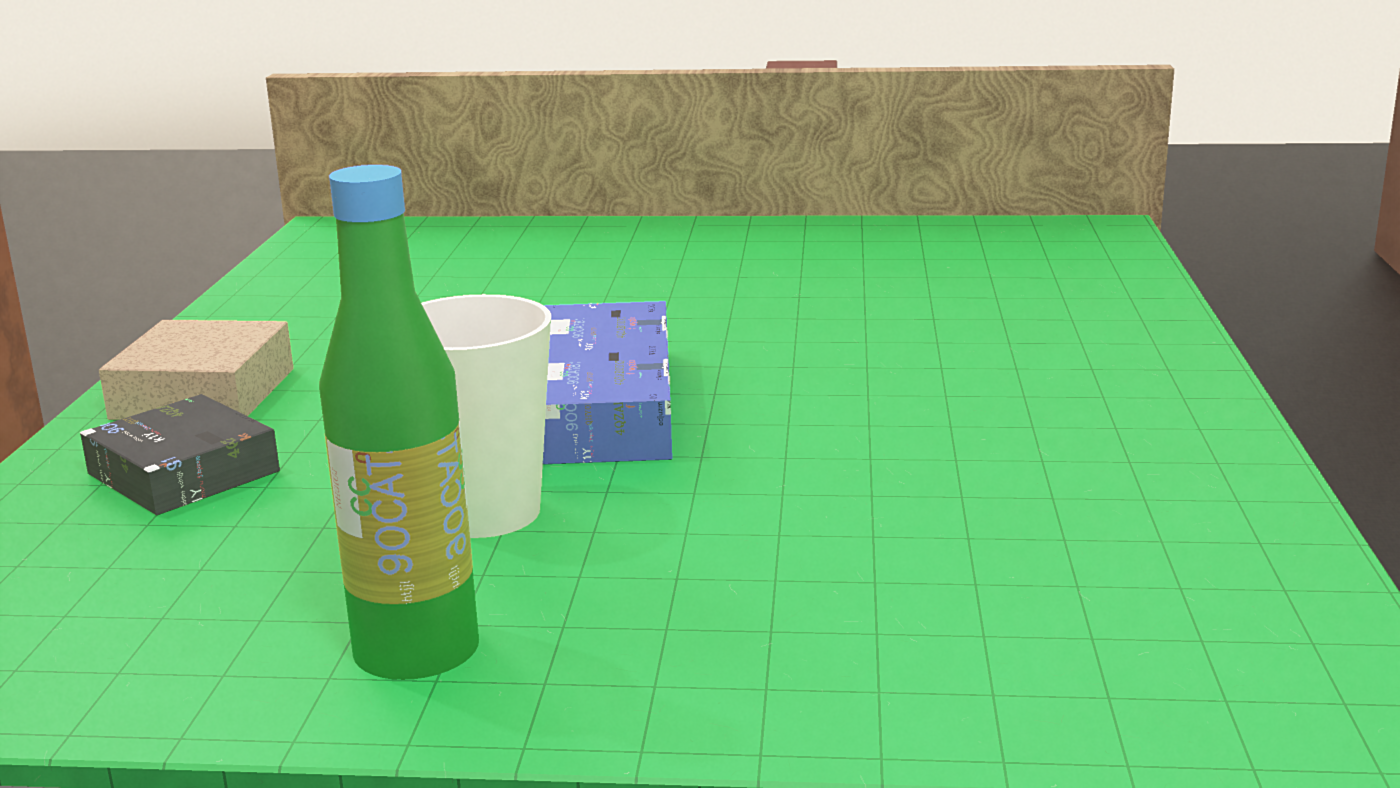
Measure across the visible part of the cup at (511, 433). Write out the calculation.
Actual size: about 13.0 cm
Edge pixels: (483, 295), (530, 522)
Size in the image = sqrt((530 - 483)^2 + (522 - 295)^2) = 232 px
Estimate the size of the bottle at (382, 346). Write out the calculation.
Actual size: about 23.5 cm
Edge pixels: (360, 166), (423, 677)
Size in the image = sqrt((423 - 360)^2 + (677 - 166)^2) = 515 px
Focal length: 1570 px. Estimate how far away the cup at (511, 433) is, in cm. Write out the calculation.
Depth = focal length * actual size / size in the image = 1570 * 13.0 / 232 = 88.0 cm
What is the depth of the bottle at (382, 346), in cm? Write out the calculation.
Depth = focal length * actual size / size in the image = 1570 * 23.5 / 515 = 71.6 cm
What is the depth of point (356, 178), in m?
0.656
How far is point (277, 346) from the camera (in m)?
1.071
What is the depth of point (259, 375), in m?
1.041
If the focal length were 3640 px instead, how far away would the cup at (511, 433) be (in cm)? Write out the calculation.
Depth = focal length * actual size / size in the image = 3640 * 13.0 / 232 = 204.0 cm
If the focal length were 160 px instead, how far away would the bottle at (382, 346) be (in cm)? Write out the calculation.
Depth = focal length * actual size / size in the image = 160 * 23.5 / 515 = 7.3 cm
